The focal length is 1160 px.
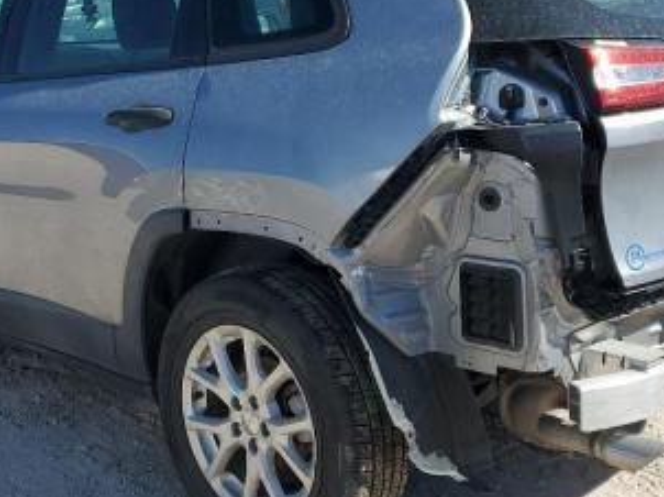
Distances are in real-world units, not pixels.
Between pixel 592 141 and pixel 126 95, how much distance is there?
1556 millimetres

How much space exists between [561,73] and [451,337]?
2.36 ft

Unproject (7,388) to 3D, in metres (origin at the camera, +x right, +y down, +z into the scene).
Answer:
(-1.35, 0.58, 4.83)

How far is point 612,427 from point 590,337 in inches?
9.1

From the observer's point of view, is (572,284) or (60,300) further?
(60,300)

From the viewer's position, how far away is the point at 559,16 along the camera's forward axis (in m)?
2.89

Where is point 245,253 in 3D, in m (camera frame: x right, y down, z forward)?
(-0.27, 0.02, 3.56)

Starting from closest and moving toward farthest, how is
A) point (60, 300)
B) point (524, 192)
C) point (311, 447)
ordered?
point (524, 192)
point (311, 447)
point (60, 300)

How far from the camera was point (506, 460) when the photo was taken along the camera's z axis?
13.1 feet

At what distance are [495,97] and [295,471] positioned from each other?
1193mm

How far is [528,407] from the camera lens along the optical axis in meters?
3.16

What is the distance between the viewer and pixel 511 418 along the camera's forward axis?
10.5 ft

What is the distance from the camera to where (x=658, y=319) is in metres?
3.19

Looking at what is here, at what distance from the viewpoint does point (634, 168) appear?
2.85m

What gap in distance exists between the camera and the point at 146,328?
3736 mm

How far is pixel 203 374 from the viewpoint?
3476 millimetres

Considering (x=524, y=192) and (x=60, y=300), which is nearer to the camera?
(x=524, y=192)

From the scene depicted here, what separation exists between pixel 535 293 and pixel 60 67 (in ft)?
6.46

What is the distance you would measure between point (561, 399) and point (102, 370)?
5.69 feet

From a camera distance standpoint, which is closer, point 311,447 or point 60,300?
point 311,447

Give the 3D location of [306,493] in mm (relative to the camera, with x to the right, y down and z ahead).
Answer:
(-71, 673, 3239)

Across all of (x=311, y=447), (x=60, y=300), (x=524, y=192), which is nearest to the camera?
(x=524, y=192)

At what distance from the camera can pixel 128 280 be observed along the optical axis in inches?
145
